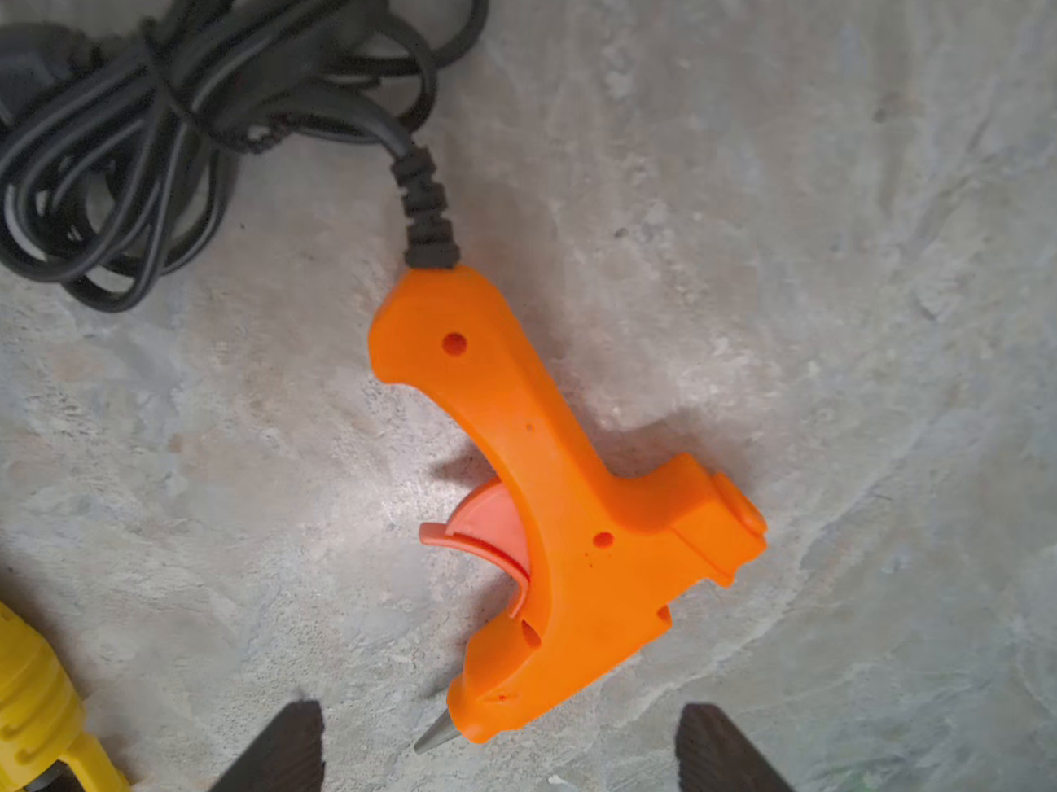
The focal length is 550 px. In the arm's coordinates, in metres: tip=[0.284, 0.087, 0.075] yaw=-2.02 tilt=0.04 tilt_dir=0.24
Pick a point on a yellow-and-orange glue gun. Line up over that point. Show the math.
Yellow-and-orange glue gun: pixel (600, 542)
Where the gripper would land: (507, 535)
Error right in the picture ≈ 0.022 m
Error up in the picture ≈ 0.004 m
Picture right, in the arm's axes = (cos(yaw), sin(yaw)) = (cos(-2.02), sin(-2.02)) = (-0.434, -0.901)
Picture up, in the arm's axes = (-sin(yaw), cos(yaw)) = (0.901, -0.434)
Move = error right × picture right + error up × picture up = 0.022 × (-0.434, -0.901) + 0.004 × (0.901, -0.434) = (-0.006, -0.022) m
Target = tip + move = (0.284, 0.087) + (-0.006, -0.022) = (0.278, 0.065) m
Length of the move = √((-0.006)² + (-0.022)²) = 0.023 m
Lined up before moving (within 0.02 m)? 0.023 ≥ 0.02, so no
